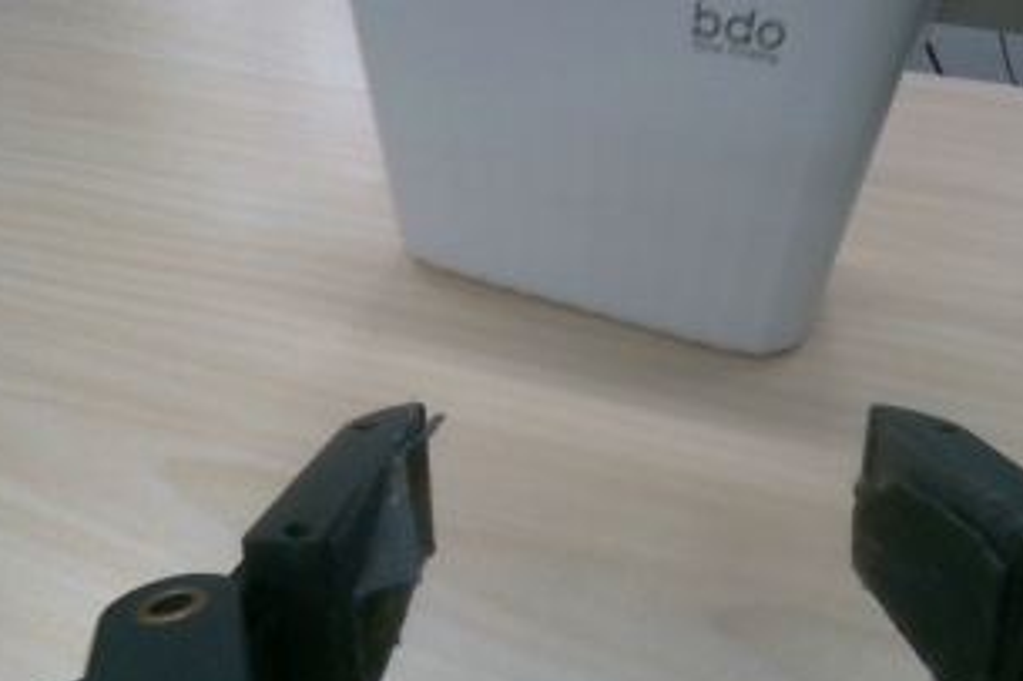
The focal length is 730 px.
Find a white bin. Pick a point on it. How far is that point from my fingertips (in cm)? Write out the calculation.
Where the fingertips would meet: pixel (636, 445), depth ≈ 11.2 cm
White bin: pixel (632, 139), depth ≈ 18.7 cm
Forward = object depth - fingertip depth = 18.7 - 11.2 = 7.5 cm
Right of the fingertips ≈ 0.5 cm
Down from the fingertips ≈ -7.4 cm
Total distance = sqrt(forward^2 + right^2 + down^2) = sqrt(7.5^2 + 0.5^2 + (-7.4)^2) = 10.5 cm
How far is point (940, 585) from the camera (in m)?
0.08
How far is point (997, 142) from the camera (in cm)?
33.7
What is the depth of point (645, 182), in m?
0.19
